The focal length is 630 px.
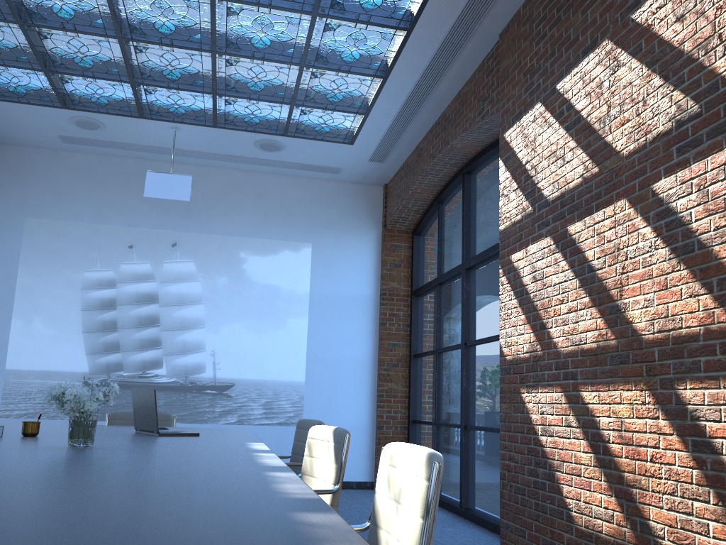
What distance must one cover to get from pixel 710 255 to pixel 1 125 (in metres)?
7.33

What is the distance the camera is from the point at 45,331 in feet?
24.2

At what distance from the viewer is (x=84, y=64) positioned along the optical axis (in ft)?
18.9

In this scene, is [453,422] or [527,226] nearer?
[527,226]

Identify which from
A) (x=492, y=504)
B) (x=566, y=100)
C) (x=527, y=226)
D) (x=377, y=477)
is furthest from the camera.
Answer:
(x=492, y=504)

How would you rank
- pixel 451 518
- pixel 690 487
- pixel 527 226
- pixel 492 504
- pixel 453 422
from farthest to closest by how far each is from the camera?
pixel 453 422
pixel 451 518
pixel 492 504
pixel 527 226
pixel 690 487

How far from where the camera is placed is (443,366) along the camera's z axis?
23.5 ft

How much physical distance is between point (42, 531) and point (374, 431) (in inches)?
282

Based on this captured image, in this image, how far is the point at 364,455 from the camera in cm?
796

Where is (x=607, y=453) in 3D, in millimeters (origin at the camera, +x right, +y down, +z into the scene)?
(1266, 807, 3248)

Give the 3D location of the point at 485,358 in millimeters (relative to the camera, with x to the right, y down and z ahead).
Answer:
(1176, 580, 6039)

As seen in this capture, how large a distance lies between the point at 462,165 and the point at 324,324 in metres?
2.73

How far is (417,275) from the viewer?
8308 mm

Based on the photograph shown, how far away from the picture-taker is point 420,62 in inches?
216

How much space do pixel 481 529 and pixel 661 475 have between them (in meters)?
2.96

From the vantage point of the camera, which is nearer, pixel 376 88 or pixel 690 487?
pixel 690 487

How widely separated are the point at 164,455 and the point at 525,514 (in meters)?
2.53

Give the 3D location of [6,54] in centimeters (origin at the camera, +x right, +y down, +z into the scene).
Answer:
(-318, -217, 562)

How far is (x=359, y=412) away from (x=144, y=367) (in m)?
2.70

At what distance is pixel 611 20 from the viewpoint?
350cm

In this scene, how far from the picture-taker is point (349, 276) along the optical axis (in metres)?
8.29

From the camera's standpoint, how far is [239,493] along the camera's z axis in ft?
5.09

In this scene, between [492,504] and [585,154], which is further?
[492,504]
